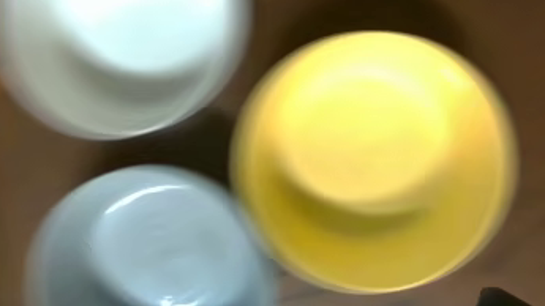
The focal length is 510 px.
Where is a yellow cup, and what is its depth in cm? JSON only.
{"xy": [375, 160], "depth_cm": 27.5}
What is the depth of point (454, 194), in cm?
25.8
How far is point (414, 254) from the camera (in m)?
0.252
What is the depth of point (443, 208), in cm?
26.1
